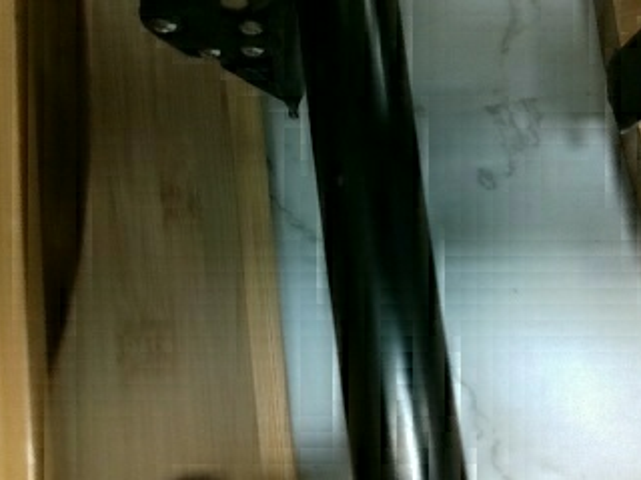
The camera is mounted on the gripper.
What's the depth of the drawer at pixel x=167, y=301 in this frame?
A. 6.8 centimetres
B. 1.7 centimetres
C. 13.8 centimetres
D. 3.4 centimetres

C.

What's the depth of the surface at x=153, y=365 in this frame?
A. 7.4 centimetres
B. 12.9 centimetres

B.

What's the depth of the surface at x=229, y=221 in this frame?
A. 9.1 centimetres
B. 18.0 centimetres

B.

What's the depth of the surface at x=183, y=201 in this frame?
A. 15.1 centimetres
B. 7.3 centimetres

A.

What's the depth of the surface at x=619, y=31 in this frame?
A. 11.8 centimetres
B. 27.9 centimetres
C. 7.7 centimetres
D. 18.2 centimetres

D.

